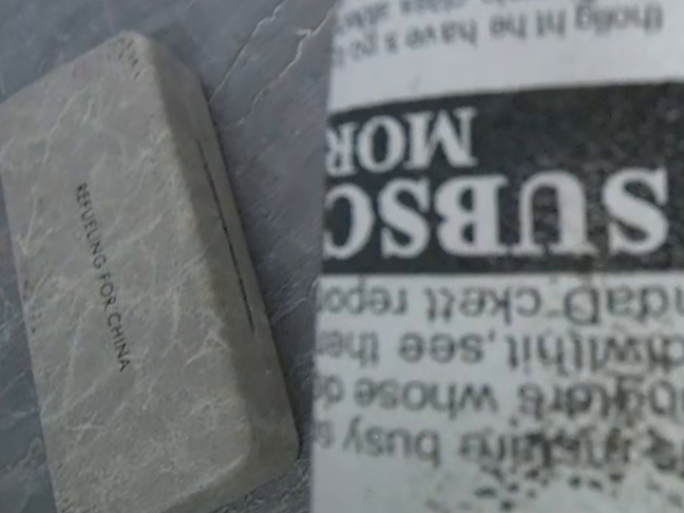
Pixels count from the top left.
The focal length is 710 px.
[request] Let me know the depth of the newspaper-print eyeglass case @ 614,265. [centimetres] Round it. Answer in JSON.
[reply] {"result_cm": 6}
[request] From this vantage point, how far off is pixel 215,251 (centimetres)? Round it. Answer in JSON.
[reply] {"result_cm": 27}
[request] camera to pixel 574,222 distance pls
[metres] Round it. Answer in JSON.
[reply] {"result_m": 0.06}
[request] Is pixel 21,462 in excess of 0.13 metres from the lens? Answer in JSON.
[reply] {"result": true}
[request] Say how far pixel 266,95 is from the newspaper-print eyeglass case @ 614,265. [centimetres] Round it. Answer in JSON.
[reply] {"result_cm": 27}
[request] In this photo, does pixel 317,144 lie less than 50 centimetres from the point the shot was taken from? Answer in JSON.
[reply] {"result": true}
